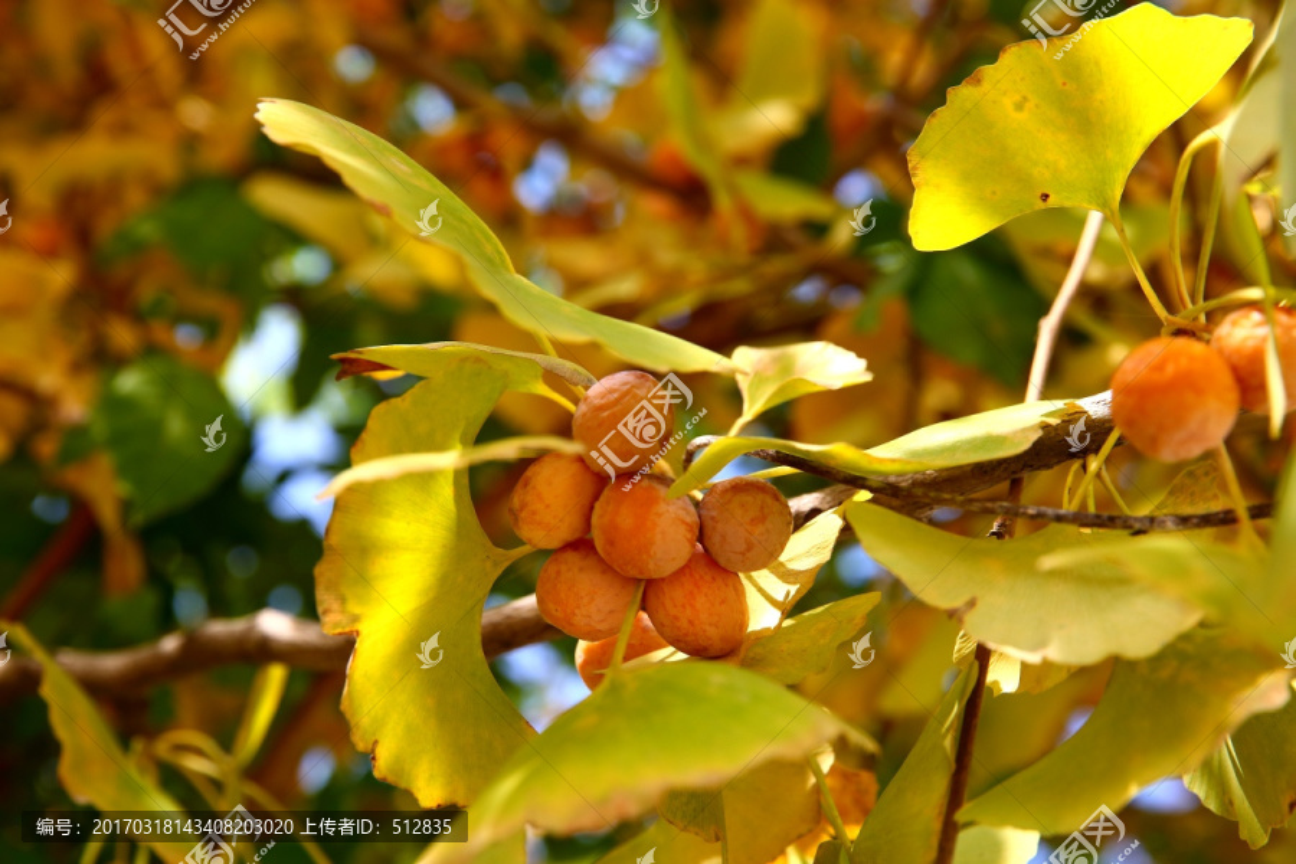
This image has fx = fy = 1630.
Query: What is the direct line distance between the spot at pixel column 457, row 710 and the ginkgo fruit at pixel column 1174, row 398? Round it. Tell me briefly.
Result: roughly 15 centimeters
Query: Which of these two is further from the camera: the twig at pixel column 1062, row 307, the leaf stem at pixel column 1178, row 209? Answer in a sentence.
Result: The twig is deeper.
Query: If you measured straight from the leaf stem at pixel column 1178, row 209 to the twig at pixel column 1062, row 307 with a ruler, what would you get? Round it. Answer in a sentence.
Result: The distance is about 7 centimeters.
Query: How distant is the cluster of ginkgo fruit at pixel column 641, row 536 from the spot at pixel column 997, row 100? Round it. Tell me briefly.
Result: Approximately 11 centimeters.
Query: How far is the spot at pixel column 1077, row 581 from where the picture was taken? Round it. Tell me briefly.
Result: Approximately 28 centimeters.
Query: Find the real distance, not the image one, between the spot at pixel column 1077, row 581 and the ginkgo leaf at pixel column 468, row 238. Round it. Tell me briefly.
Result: 13 centimeters
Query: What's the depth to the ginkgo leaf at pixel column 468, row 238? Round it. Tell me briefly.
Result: Estimated at 31 centimeters.
